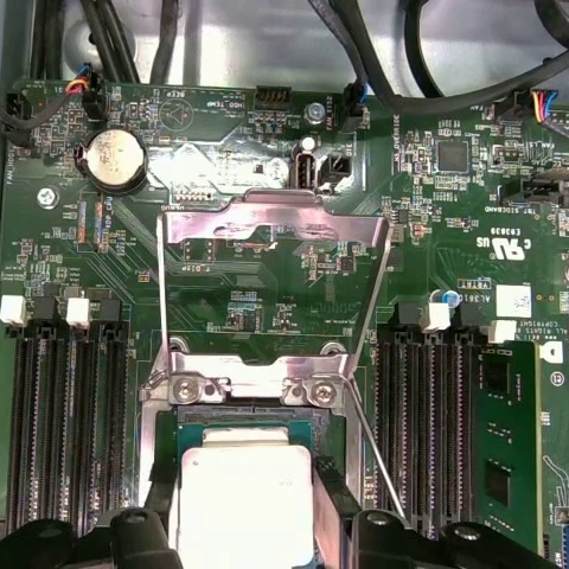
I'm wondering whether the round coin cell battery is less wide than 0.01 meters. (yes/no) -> No
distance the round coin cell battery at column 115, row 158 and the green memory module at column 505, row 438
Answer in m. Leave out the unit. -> 0.156
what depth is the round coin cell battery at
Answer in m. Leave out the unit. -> 0.163
